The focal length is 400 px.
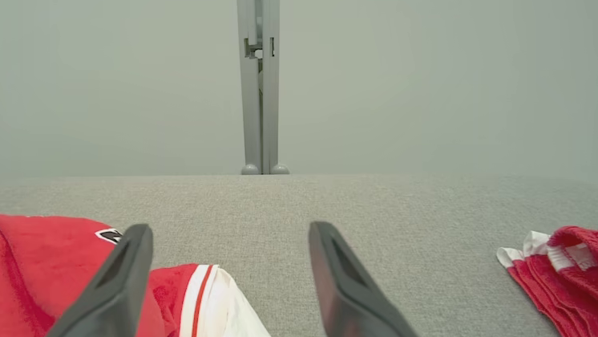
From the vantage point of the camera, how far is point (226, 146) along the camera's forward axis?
87.9cm

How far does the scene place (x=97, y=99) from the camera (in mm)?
819

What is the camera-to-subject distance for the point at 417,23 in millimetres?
796

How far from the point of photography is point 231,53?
2.635 ft

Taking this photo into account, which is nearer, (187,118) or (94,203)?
(94,203)

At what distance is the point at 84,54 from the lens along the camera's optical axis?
0.78 m

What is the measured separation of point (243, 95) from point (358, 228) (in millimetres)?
517

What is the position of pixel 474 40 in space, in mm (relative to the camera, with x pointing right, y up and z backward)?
(312, 229, -811)

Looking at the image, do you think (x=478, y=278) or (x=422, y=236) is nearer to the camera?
(x=478, y=278)

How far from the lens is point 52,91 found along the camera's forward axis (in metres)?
0.81

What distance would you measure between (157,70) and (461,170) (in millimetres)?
669

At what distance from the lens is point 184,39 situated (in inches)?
30.92

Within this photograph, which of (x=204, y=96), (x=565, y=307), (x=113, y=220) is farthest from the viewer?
(x=204, y=96)

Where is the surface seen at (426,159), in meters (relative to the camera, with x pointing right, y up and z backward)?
(0.259, 0.016, -0.902)

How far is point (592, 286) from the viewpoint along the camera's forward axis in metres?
0.30

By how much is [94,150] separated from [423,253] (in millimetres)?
776

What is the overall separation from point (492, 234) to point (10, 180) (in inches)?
23.26

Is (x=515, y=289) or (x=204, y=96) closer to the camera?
(x=515, y=289)

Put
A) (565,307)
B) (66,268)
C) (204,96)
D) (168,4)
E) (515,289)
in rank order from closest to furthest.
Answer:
(66,268) → (565,307) → (515,289) → (168,4) → (204,96)

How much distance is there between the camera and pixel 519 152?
900 millimetres

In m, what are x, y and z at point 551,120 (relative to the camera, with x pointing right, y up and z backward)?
(0.480, 0.089, -0.875)

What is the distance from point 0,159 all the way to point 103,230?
0.87 m

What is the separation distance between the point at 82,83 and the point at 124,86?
0.317 feet
